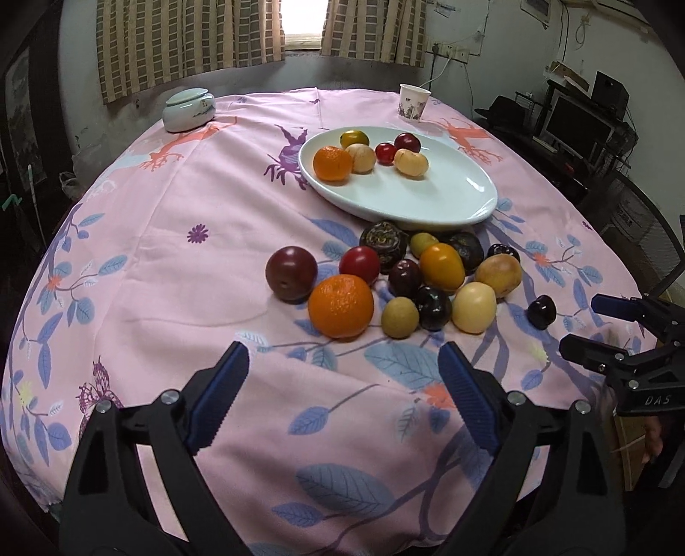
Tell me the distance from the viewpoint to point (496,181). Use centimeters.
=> Approx. 36.3 centimeters.
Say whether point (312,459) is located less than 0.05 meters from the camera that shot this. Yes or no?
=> No.
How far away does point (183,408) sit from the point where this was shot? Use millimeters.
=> Approx. 63 millimeters.
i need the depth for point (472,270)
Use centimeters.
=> Approx. 23.1 centimeters.
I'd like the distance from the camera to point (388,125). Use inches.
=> Approx. 18.9 inches.
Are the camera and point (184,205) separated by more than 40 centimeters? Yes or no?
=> No.
